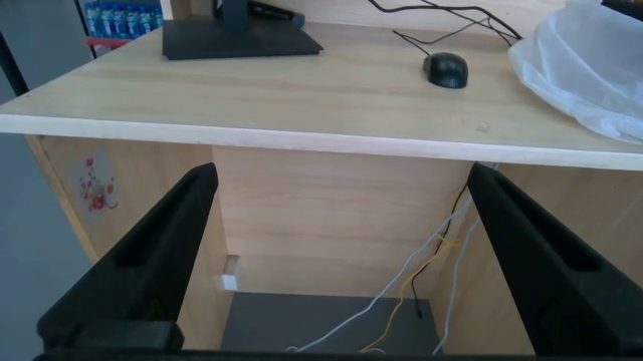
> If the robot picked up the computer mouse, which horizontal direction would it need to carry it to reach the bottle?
left
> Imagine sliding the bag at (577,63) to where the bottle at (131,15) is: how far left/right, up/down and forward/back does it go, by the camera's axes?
left by 117.3 centimeters, up by 66.6 centimeters, forward by 117.1 centimeters
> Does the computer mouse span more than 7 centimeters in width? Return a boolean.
false
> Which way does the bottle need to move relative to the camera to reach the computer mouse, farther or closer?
closer
